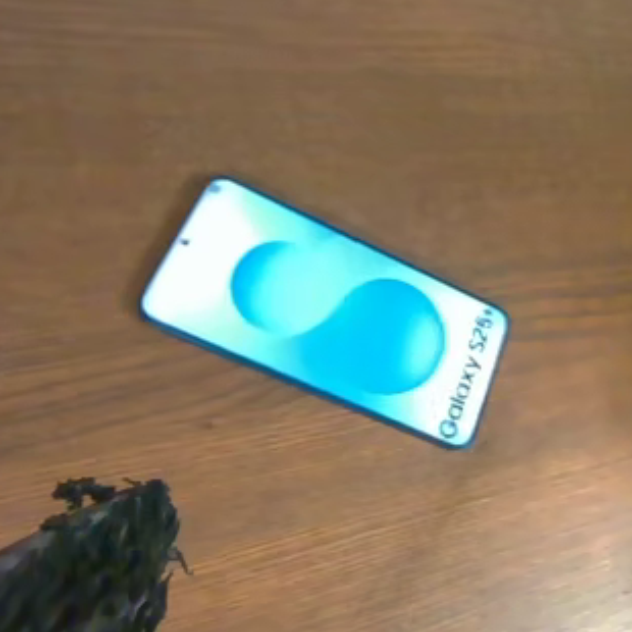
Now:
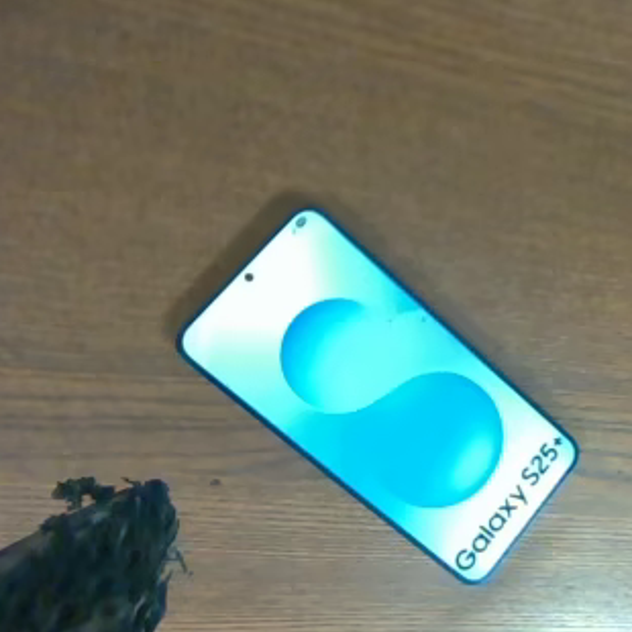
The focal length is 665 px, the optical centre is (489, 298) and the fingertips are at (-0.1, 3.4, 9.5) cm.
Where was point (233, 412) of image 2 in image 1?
[207, 361]
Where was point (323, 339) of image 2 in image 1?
[265, 277]
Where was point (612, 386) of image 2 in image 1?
[515, 265]
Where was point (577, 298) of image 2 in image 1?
[463, 205]
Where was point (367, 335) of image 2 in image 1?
[302, 264]
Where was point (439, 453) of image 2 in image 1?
[393, 345]
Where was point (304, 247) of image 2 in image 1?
[225, 208]
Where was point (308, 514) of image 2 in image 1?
[299, 431]
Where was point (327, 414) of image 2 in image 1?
[288, 337]
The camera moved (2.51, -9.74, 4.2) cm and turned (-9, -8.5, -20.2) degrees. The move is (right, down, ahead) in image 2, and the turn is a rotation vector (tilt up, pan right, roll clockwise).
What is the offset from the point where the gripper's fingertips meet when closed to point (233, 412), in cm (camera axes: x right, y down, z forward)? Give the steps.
In image 1: (207, 361)
Lens distortion: small
With the camera's turn undone = (207, 361) rotated by (9, 8.5, 20.2) degrees = (328, 177)
Disparity in y = 177 - 412 = -235 px
Pixels from centre = 177 - 298 = -121 px
Depth = (focal length * move down - pixels from centre * move ahead) / disparity = (665 * (-9.74) - (-121) * 4.2) / (-235) = (-6477.1 - (-508.2)) / (-235) = -5968.9 / (-235) = 25.4 cm
Right of the camera = (x - centre x) * depth / focal length = (233 - 489) * 25.4 / 665 = -9.8 cm
Down from the camera = (y - centre y) * depth / focal length = (412 - 298) * 25.4 / 665 = 4.4 cm
From the fingertips = (right, down, depth) - fingertips = (-9.8, 4.4, 25.4) - (-0.1, 3.4, 9.5) = (-9.7, 1.0, 15.9) cm
Between the fingers? no
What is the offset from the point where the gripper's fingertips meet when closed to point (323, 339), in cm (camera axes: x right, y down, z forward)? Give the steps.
In image 1: (265, 277)
Lens distortion: small
With the camera's turn undone = (265, 277) rotated by (9, 8.5, 20.2) degrees = (403, 117)
Disparity in y = 117 - 339 = -222 px
Pixels from centre = 117 - 298 = -181 px
Depth = (focal length * move down - pixels from centre * move ahead) / disparity = (665 * (-9.74) - (-181) * 4.2) / (-222) = (-6477.1 - (-760.2)) / (-222) = -5716.9 / (-222) = 25.8 cm
Right of the camera = (x - centre x) * depth / focal length = (323 - 489) * 25.8 / 665 = -6.4 cm
Down from the camera = (y - centre y) * depth / focal length = (339 - 298) * 25.8 / 665 = 1.6 cm
From the fingertips = (right, down, depth) - fingertips = (-6.4, 1.6, 25.8) - (-0.1, 3.4, 9.5) = (-6.3, -1.8, 16.3) cm
Between the fingers? no
